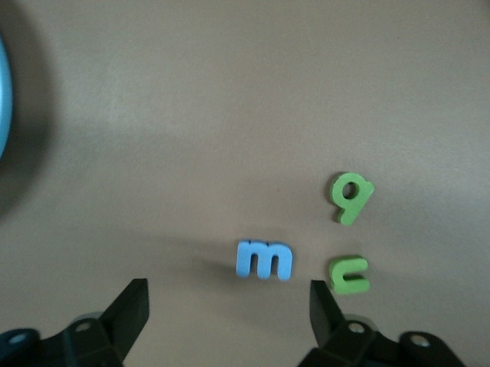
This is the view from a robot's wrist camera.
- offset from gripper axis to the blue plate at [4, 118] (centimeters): left 13.1 and up 10.1
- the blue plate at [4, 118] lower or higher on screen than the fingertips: higher
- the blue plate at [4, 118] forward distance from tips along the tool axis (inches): 0.6
